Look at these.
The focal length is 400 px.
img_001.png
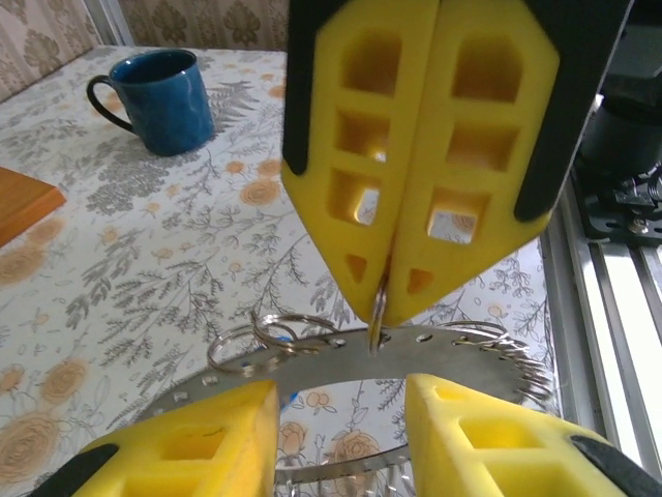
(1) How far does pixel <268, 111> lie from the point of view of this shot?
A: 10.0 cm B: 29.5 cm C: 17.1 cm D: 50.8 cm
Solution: D
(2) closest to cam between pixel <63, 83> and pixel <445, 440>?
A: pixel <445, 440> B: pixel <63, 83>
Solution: A
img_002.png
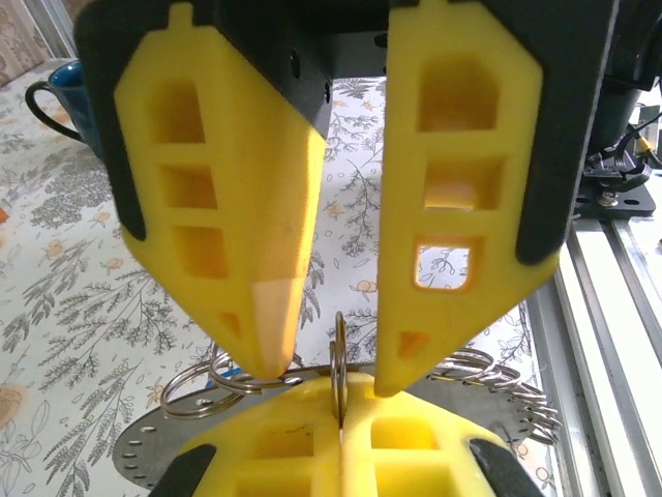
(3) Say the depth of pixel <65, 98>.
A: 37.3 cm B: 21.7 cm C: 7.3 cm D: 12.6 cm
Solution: A
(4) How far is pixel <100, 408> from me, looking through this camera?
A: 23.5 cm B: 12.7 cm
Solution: A
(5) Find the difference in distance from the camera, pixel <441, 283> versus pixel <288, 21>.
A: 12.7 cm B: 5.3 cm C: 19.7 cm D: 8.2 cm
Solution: C
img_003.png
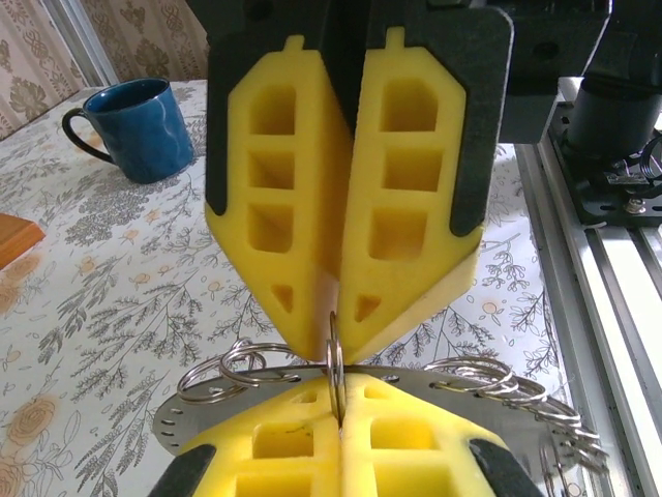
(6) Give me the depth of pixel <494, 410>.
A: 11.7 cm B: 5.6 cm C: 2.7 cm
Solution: A
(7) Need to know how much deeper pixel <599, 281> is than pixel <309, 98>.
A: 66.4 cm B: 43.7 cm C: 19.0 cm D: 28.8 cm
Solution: C
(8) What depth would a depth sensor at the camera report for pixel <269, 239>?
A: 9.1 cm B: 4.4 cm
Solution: A
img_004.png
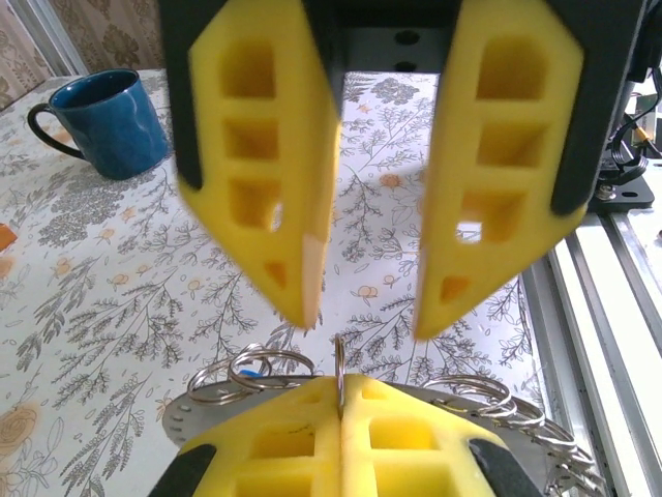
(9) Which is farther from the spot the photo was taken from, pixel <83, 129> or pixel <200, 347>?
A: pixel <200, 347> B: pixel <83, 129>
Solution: B
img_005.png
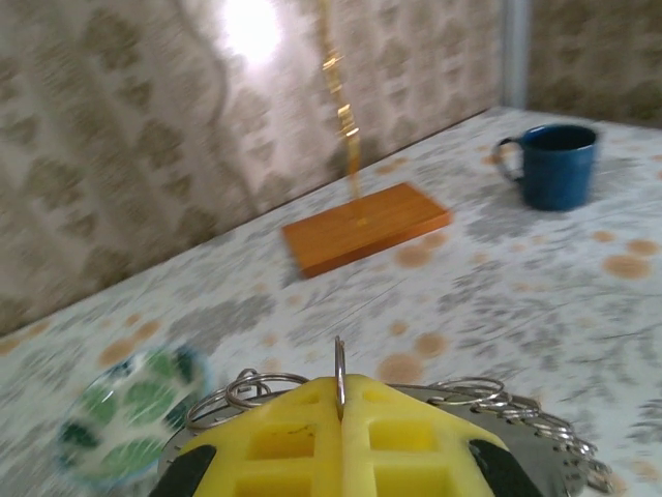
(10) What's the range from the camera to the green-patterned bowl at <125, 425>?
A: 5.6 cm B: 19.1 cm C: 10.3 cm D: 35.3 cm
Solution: D
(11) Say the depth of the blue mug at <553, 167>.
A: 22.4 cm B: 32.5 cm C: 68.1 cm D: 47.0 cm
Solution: D
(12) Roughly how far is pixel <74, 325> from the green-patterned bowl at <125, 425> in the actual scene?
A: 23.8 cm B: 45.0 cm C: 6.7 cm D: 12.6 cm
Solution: A
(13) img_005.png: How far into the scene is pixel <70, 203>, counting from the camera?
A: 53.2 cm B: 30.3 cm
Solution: A
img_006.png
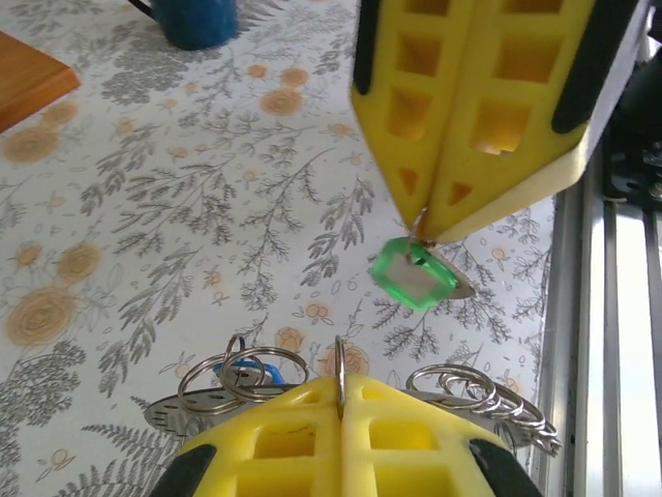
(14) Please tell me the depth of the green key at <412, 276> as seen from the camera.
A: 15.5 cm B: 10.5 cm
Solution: B
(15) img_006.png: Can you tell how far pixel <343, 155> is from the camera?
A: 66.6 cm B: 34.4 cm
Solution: B
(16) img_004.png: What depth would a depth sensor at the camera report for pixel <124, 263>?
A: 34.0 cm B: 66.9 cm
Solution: A
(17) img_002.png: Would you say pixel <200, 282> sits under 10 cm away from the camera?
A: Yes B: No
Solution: A
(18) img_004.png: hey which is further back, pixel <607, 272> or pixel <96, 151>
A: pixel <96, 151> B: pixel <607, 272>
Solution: A
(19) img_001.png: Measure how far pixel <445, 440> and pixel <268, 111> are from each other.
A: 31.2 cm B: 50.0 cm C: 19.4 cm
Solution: B
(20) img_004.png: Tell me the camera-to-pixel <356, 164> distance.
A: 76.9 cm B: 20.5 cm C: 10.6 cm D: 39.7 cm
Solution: D
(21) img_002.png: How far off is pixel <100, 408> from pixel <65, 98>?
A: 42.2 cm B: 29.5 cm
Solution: B
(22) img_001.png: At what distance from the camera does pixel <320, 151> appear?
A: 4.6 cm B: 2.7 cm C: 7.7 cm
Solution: C
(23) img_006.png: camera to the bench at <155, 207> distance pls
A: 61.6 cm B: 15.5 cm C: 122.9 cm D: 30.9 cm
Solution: D
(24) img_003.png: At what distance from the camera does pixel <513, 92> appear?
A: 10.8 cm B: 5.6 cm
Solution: A
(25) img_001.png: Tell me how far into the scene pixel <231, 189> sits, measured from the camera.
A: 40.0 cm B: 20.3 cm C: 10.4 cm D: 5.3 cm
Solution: A
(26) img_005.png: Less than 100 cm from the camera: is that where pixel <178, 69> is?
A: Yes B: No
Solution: A
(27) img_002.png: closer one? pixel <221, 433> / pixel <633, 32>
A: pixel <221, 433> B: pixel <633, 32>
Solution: A
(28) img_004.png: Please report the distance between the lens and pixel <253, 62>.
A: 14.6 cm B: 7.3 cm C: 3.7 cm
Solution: B
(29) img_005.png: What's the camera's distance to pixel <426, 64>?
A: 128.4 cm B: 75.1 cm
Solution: B
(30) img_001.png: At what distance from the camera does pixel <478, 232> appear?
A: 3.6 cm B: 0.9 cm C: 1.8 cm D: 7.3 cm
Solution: D
